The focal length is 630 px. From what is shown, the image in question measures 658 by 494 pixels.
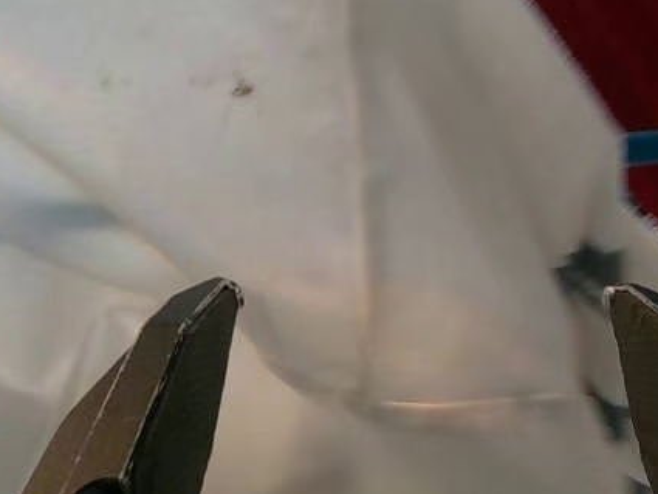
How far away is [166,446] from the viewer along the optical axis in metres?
0.08

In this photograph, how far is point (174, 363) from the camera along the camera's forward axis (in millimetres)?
85

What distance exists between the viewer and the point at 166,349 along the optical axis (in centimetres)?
8.7

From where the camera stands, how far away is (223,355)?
4.09 inches

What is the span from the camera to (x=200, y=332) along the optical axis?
9.2 centimetres

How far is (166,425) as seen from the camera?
0.08m
